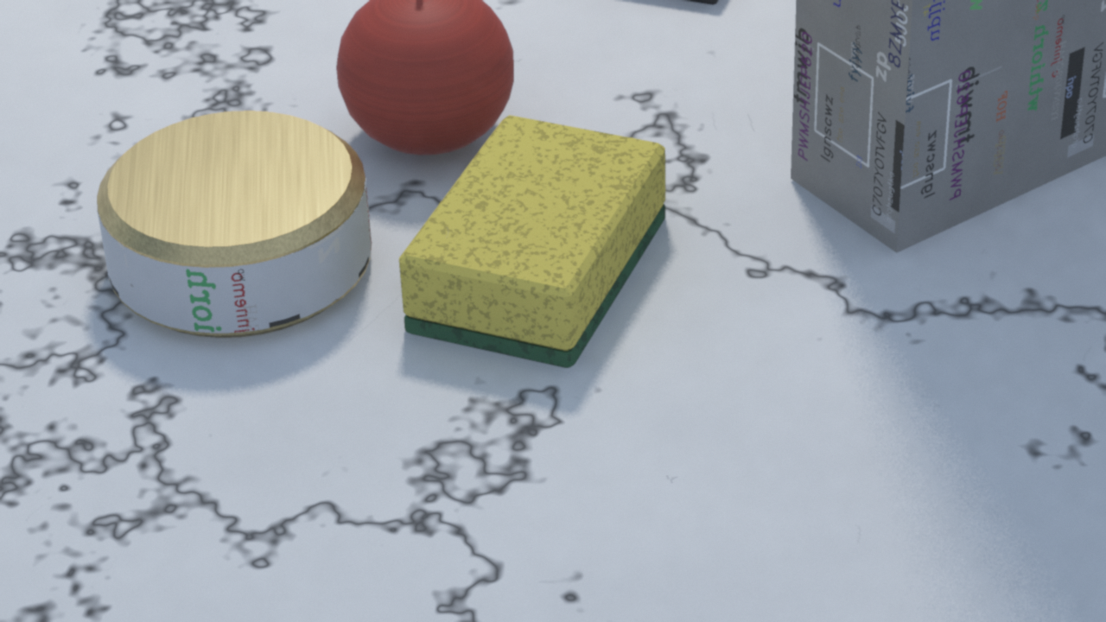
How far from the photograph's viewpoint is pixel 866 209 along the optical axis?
31.63 inches

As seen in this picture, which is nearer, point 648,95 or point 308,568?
point 308,568

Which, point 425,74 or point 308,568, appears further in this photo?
point 425,74

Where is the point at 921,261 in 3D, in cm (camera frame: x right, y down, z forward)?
(11.8, -1.6, 79.5)

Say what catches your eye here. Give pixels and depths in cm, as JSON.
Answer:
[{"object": "can", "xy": [235, 224], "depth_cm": 76.3}]

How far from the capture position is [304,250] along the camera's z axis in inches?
29.94

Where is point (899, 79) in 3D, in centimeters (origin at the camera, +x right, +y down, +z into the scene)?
(10.7, -7.1, 76.2)

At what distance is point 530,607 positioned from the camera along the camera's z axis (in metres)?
0.674

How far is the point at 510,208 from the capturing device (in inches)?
30.48

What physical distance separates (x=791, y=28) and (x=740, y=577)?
29.6 centimetres

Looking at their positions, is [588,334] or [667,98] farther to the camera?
[667,98]

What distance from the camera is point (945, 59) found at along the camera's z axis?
76.5 centimetres

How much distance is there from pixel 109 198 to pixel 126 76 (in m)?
0.136

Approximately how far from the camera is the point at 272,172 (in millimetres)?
785

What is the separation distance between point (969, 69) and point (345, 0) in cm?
27.1

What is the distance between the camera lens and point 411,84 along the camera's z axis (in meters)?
0.817

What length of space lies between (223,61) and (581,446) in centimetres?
25.8

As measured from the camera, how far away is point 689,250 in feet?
2.639
